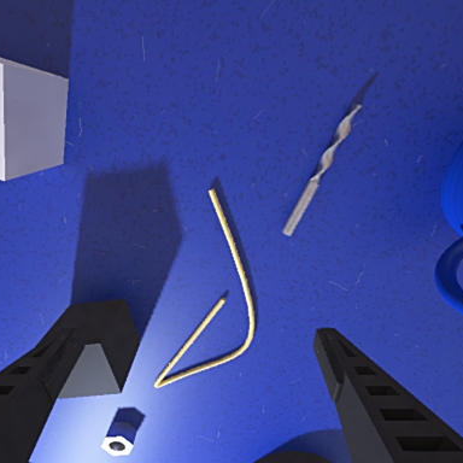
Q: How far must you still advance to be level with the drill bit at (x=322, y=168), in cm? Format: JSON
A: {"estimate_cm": 8.3}
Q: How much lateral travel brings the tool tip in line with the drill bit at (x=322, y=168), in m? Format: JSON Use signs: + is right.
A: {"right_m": 0.066}
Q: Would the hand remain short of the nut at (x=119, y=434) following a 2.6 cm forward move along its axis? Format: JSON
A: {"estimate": true}
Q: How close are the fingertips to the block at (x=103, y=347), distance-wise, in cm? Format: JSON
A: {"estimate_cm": 9.4}
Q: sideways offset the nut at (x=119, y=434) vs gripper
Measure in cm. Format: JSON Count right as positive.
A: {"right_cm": -8.3}
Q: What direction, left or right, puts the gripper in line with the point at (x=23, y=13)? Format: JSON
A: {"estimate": "left"}
